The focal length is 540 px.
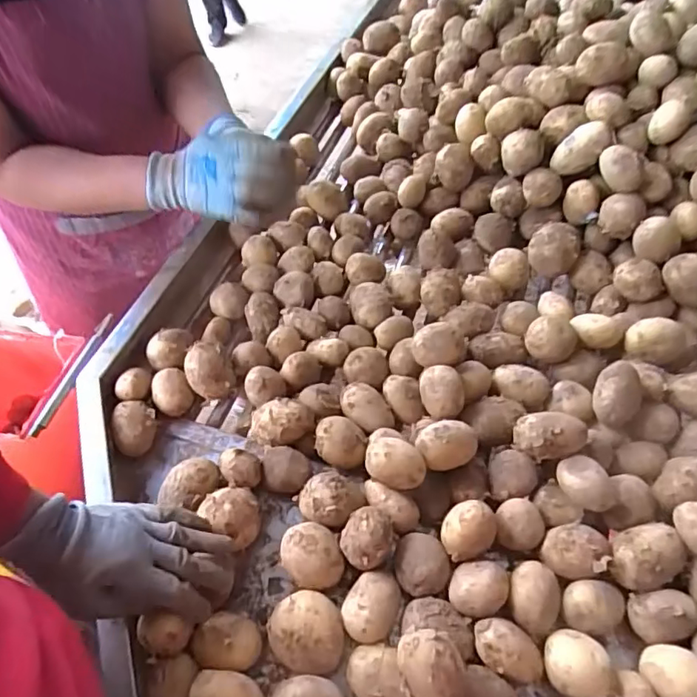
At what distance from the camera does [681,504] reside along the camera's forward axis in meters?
0.506

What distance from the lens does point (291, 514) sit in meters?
0.579

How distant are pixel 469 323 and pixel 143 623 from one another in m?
0.472

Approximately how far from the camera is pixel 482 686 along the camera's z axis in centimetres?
44.5

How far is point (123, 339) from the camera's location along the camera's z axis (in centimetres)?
66.0

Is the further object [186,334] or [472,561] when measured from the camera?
[186,334]

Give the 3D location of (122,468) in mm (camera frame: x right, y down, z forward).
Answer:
(-252, 134, 599)

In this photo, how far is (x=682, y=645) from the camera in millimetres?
481

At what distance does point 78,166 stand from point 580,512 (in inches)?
26.46

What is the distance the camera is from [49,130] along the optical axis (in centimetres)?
70.0

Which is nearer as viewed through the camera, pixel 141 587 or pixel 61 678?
pixel 61 678

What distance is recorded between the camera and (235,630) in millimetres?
481

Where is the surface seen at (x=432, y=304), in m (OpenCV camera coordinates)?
(0.109, -0.057, 0.698)

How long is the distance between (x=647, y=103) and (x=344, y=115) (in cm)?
48.8

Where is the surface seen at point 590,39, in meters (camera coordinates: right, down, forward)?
(0.357, -0.456, 0.792)

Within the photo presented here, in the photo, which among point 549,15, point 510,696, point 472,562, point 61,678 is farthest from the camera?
point 549,15

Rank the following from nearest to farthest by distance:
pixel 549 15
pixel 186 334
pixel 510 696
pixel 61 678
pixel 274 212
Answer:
1. pixel 61 678
2. pixel 510 696
3. pixel 274 212
4. pixel 186 334
5. pixel 549 15

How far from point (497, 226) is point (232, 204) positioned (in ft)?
1.268

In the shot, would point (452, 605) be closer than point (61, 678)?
No

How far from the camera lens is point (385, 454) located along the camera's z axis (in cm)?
52.9

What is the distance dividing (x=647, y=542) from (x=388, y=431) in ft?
0.862

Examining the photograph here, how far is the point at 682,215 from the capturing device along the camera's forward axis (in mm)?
692

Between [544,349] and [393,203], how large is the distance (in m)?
0.330
